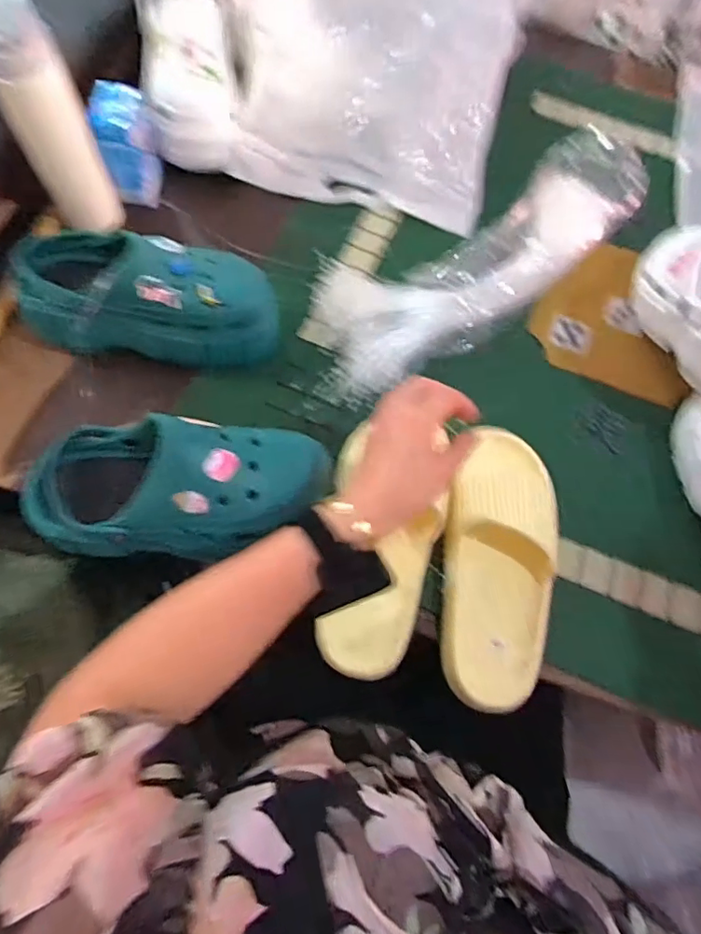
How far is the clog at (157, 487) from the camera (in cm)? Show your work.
Endpoints: (25, 476), (329, 491)
Actual size ≈ 26.9 cm
Size in the image = sqrt((329 - 25)^2 + (491 - 476)^2) = 304 px
Focal length ≈ 550 px
Distance from the camera = focal length * actual size / size in the image = 550 * 26.9 / 304 = 48.7 cm
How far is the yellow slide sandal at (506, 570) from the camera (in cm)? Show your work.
Endpoints: (506, 430), (493, 713)
Actual size ≈ 26.6 cm
Size in the image = sqrt((506 - 493)^2 + (713 - 430)^2) = 283 px
Distance from the camera = focal length * actual size / size in the image = 550 * 26.6 / 283 = 51.7 cm
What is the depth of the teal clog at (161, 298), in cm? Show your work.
Endpoints: (11, 281), (280, 313)
Actual size ≈ 26.9 cm
Size in the image = sqrt((280 - 11)^2 + (313 - 281)^2) = 271 px
Distance from the camera = focal length * actual size / size in the image = 550 * 26.9 / 271 = 54.6 cm
